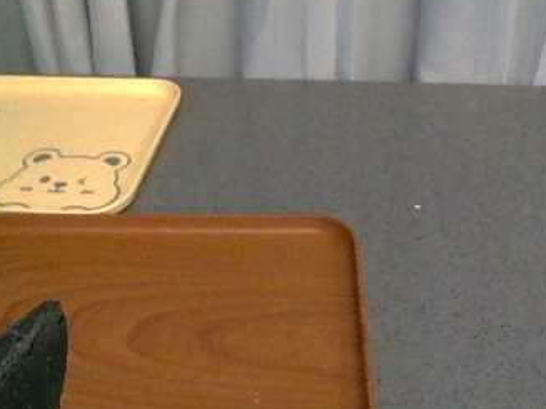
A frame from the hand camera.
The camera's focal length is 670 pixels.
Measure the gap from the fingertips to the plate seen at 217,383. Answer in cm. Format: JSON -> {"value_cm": 30.1}
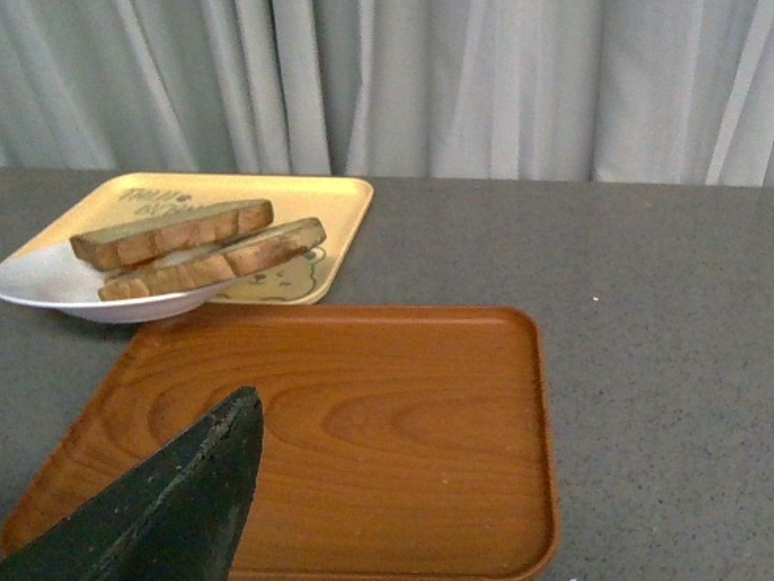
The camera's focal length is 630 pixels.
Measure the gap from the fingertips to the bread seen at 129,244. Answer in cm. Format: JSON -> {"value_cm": 42.7}
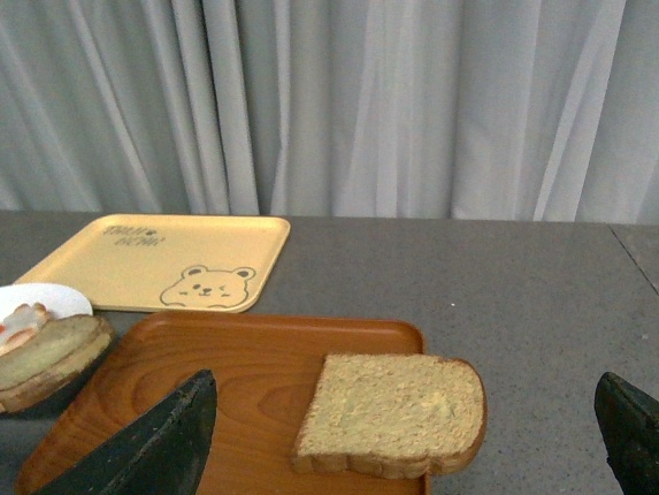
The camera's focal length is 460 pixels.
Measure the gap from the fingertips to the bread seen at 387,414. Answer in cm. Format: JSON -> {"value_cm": 27.1}
